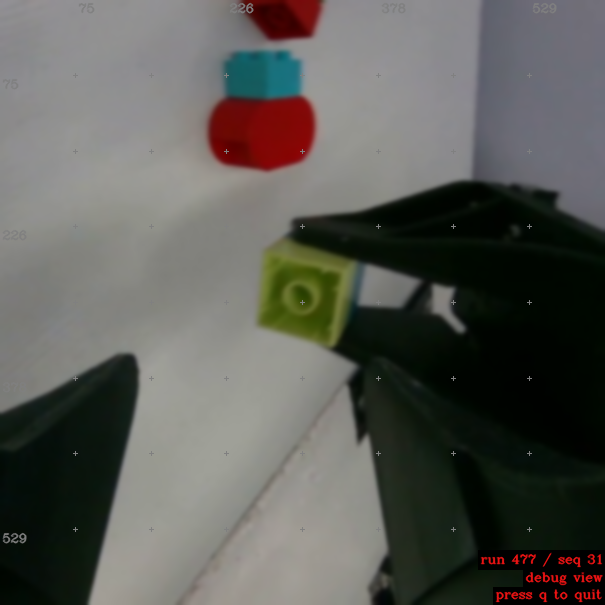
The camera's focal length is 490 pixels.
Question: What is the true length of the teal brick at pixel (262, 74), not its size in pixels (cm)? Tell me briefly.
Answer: Estimated 4.3 centimeters.

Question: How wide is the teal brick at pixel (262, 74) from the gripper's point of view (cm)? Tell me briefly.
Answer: About 2.5 centimeters, judging by the image.

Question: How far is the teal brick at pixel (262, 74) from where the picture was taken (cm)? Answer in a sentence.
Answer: The camera is 25.8 centimeters from the teal brick at pixel (262, 74).

